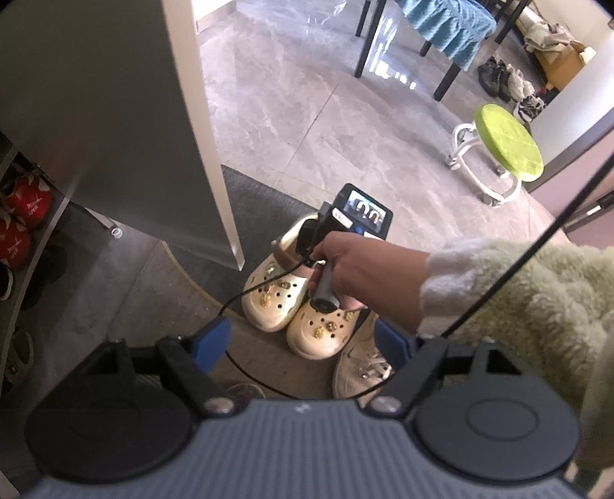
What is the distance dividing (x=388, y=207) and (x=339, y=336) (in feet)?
1.113

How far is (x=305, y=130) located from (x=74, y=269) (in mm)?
671

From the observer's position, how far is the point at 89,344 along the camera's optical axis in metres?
0.447

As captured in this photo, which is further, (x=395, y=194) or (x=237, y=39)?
(x=237, y=39)

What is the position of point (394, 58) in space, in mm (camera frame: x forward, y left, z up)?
(902, -334, 792)

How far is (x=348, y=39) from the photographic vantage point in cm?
89.7

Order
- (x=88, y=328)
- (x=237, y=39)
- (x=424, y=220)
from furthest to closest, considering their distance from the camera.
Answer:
(x=237, y=39) > (x=424, y=220) > (x=88, y=328)

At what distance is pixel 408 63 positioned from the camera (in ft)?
2.975

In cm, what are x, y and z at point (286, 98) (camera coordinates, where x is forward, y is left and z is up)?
(73.3, 6.7, 45.8)

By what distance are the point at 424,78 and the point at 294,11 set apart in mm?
668

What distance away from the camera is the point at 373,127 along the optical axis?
29.21 inches

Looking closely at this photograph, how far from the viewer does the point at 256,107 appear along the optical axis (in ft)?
2.324

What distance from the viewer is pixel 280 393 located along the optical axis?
1.568 feet

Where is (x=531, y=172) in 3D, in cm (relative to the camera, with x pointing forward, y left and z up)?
(56.1, -57.9, 22.6)

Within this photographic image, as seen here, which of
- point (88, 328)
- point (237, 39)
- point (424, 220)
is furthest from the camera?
point (237, 39)

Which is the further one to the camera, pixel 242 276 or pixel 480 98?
pixel 480 98

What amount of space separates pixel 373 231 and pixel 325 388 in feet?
1.035

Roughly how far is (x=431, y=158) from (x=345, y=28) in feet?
2.435

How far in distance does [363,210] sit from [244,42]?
3.041ft

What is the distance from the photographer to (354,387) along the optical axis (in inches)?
18.48

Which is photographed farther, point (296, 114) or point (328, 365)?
point (296, 114)

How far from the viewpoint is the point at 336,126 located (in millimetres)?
721

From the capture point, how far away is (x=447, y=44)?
0.593 m
